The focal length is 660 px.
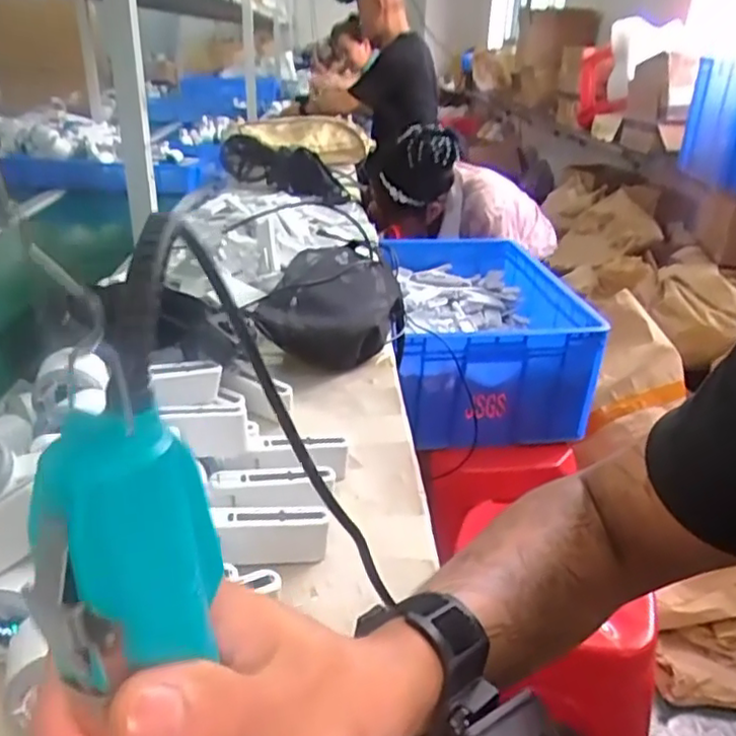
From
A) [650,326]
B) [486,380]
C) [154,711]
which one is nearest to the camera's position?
[154,711]

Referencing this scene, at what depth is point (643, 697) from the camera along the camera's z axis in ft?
2.705

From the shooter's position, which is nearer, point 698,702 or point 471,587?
point 471,587

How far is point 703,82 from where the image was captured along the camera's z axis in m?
2.028

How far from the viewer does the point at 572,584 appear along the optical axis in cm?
36.4

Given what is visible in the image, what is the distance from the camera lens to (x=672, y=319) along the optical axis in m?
1.938

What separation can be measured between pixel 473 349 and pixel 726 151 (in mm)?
1461

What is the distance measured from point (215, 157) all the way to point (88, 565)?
1829mm

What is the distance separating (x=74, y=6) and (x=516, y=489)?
220.6 centimetres

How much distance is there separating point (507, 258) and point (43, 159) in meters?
1.113

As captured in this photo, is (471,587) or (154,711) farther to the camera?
(471,587)

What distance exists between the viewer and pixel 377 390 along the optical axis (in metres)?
0.775

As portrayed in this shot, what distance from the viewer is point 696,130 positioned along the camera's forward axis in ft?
6.834

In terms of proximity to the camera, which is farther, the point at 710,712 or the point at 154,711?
the point at 710,712

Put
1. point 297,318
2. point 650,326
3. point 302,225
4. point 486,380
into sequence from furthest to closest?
1. point 650,326
2. point 302,225
3. point 486,380
4. point 297,318

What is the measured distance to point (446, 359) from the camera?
3.511 ft

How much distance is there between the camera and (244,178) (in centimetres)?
185.1

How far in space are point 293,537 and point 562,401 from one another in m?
0.761

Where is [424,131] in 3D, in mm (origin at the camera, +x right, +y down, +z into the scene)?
(129, -544, 1517)

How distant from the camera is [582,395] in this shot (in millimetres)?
1150

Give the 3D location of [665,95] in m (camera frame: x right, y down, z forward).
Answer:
(1.085, -0.992, 2.409)

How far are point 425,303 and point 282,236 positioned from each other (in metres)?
0.362

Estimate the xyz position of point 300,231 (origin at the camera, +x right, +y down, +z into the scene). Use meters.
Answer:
(-0.126, -0.255, 1.235)
